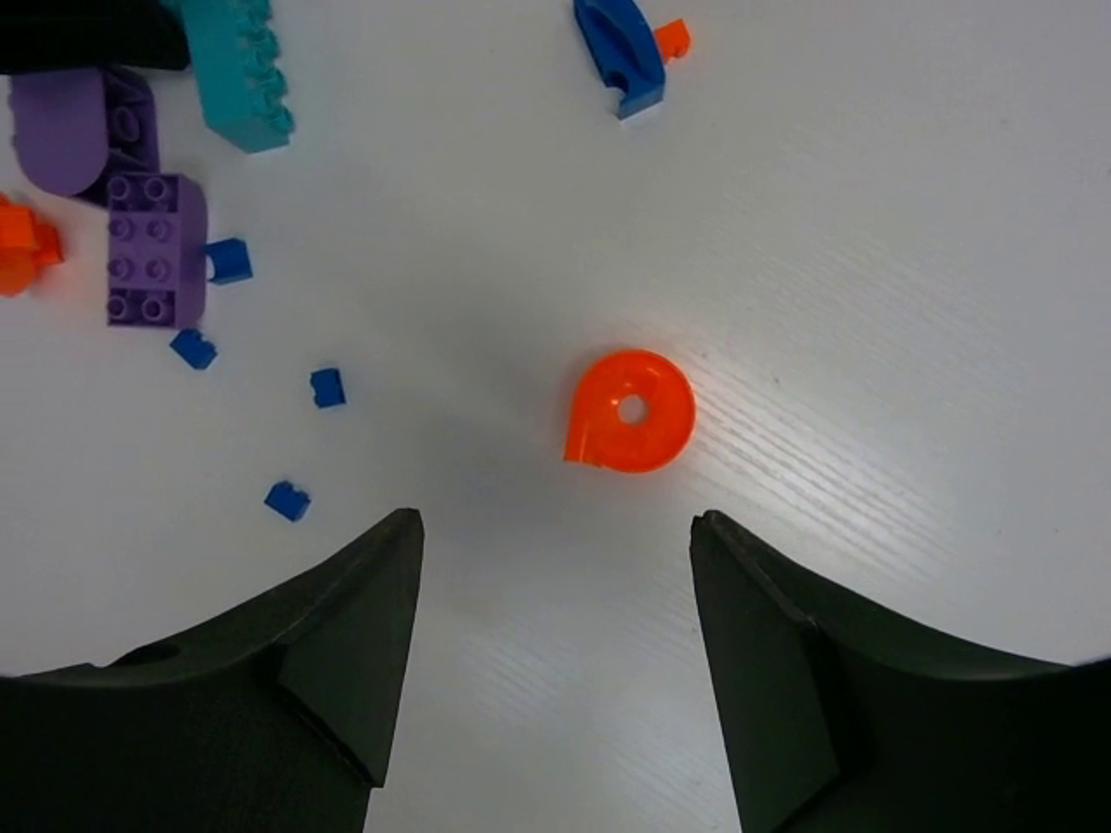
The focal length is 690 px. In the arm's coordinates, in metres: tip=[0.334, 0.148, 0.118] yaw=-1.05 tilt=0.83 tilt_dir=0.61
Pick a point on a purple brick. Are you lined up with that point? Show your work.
Purple brick: at (158, 249)
Where the gripper would land if lowered vertically: (589, 468)
Gap right in the image: about -0.173 m
Gap up in the image: about 0.090 m
Image right, in the arm's axes = (cos(yaw), sin(yaw)) = (cos(-1.05), sin(-1.05)) = (0.498, -0.867)
Image up, in the arm's axes = (-sin(yaw), cos(yaw)) = (0.867, 0.498)
Move = gap right * image right + gap up * image up = -0.173 * (0.498, -0.867) + 0.090 * (0.867, 0.498) = (-0.008, 0.195) m
Goal = tip + move = (0.334, 0.148) + (-0.008, 0.195) = (0.326, 0.343) m
Distance to move = sqrt((-0.008)^2 + 0.195^2) = 0.195 m
Lined up (within 0.02 m)? 0.195 >= 0.02, so no
